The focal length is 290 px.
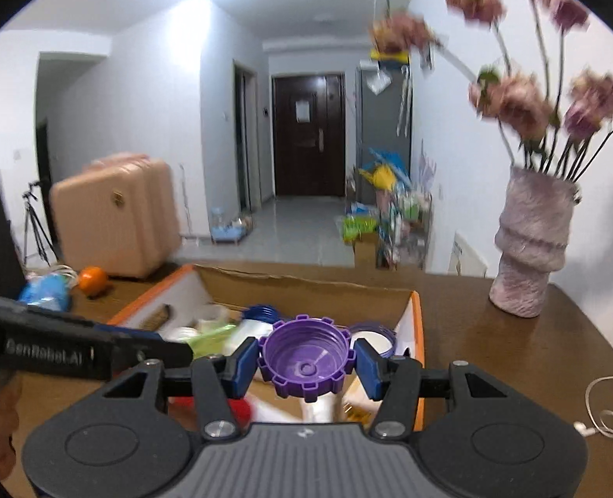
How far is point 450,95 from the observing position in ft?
4.47

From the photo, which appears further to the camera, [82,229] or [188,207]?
[188,207]

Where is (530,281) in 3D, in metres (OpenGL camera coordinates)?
(0.360, -0.043, -0.361)

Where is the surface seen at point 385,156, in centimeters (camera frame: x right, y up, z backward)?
(70.4, 84.3, -244.2)

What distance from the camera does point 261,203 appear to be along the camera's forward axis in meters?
4.37

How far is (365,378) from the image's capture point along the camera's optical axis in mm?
113

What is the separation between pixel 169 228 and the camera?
1.877 ft

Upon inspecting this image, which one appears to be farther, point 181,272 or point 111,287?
point 111,287

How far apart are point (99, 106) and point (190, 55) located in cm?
137.3

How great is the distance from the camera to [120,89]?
2.41 m

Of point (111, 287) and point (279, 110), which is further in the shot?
point (279, 110)

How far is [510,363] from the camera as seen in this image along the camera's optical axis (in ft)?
0.96

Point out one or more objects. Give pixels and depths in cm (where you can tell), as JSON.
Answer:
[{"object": "pink suitcase", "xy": [111, 217], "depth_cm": 47.4}, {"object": "white cable", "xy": [592, 418]}, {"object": "orange ball", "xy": [92, 281], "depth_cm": 45.4}, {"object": "purple notched cap", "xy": [308, 359], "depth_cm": 14.7}, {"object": "textured pale vase", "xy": [533, 248], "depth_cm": 33.7}]

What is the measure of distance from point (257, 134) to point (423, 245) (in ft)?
9.93

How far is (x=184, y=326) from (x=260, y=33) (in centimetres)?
446.8

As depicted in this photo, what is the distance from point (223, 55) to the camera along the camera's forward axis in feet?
8.82

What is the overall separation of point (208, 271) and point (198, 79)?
269.1cm

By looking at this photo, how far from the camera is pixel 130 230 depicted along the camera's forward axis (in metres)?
0.48
